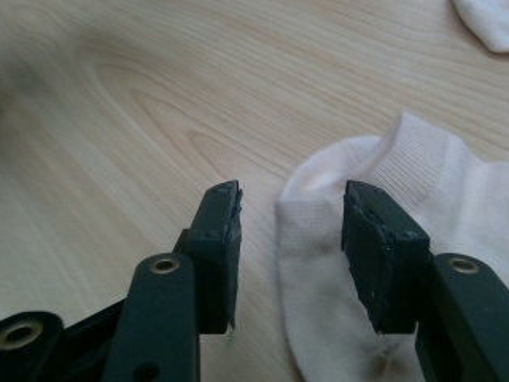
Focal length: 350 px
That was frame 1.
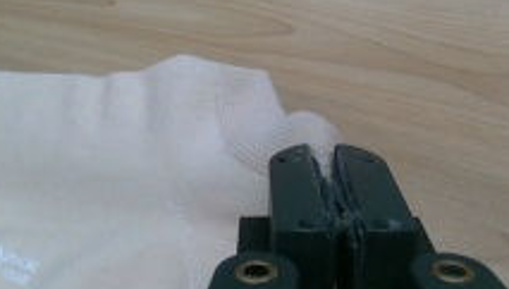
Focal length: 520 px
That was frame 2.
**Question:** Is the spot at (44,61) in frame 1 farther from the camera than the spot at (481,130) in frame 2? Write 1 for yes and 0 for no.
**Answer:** 1

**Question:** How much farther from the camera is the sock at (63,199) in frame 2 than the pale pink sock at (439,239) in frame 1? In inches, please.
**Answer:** 2.6 inches

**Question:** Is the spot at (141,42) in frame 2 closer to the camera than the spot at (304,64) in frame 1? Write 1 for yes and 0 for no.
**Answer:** 0

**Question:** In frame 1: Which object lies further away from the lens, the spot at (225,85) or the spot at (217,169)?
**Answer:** the spot at (225,85)

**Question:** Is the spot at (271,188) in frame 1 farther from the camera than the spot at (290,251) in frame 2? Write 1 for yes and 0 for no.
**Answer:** 1

